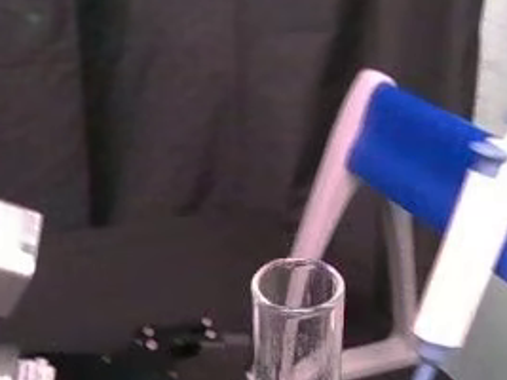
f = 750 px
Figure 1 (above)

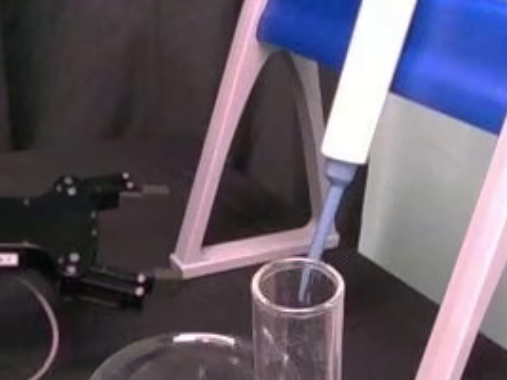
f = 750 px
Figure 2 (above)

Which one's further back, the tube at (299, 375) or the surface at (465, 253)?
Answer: surface at (465, 253)
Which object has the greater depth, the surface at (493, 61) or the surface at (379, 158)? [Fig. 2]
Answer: surface at (379, 158)
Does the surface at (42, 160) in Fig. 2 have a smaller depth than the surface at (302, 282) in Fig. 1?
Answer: no
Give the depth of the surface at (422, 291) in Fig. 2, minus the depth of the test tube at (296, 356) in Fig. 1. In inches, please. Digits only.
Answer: 37
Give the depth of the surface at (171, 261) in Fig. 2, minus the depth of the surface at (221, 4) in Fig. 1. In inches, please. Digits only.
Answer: -7
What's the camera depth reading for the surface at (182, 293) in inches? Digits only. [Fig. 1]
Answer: 30
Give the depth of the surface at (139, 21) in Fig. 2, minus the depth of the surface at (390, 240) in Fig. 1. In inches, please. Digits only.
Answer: 11
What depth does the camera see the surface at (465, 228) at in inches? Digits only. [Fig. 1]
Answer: 16
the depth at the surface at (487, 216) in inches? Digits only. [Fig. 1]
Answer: 16
